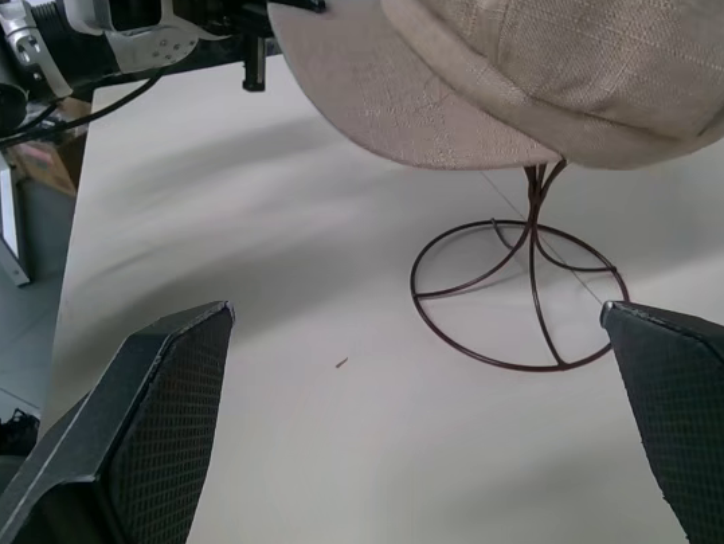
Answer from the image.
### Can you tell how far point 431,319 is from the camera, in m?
about 0.385 m

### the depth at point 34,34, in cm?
about 31.4 cm

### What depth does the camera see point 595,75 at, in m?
about 0.203 m

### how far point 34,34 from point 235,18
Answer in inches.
about 4.9 in

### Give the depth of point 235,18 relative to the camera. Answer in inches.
about 12.2 in

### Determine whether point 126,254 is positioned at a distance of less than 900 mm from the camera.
yep

